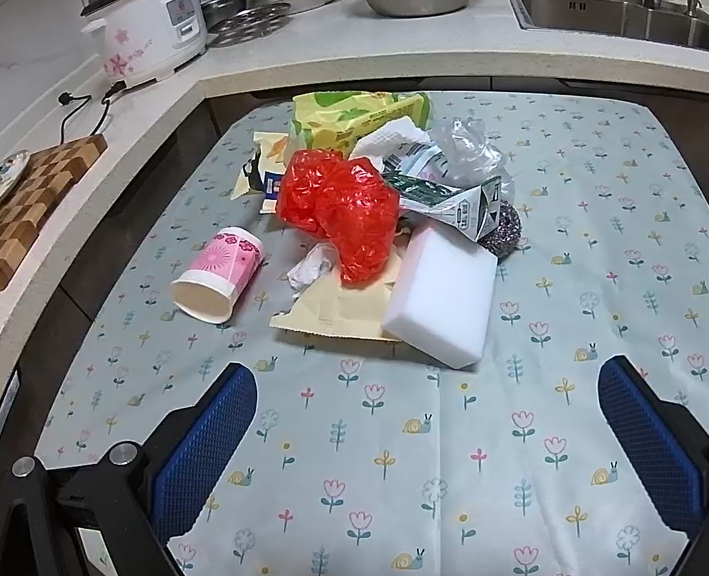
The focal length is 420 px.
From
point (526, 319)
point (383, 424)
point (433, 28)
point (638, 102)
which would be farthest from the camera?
point (433, 28)

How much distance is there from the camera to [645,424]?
0.076 metres

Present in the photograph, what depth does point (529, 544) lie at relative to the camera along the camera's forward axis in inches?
8.40

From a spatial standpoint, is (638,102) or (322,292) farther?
(638,102)

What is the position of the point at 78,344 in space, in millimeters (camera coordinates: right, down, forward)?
(-376, 86, 476)

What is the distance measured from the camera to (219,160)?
1.951 feet

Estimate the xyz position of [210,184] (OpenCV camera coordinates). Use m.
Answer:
(-0.205, -0.138, 0.553)

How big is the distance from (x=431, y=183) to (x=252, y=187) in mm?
189

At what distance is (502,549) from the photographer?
0.217 m

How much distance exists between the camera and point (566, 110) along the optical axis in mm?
500

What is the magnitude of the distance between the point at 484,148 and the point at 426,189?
0.210ft

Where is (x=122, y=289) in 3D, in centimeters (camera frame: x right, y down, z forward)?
(-28.0, 1.0, 45.1)

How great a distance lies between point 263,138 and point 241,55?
1.100 feet

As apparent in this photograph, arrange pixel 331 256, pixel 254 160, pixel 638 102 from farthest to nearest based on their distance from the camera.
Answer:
pixel 638 102, pixel 254 160, pixel 331 256

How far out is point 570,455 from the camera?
0.793 feet

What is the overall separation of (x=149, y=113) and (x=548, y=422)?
0.704m

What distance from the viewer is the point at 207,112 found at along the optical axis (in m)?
0.706

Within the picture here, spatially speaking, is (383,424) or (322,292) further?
(322,292)

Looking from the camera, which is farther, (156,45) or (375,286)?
(156,45)

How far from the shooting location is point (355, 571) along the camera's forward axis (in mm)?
229

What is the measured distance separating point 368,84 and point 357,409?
0.516 m

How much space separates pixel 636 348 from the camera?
0.894 feet

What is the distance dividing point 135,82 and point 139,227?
1.161 feet
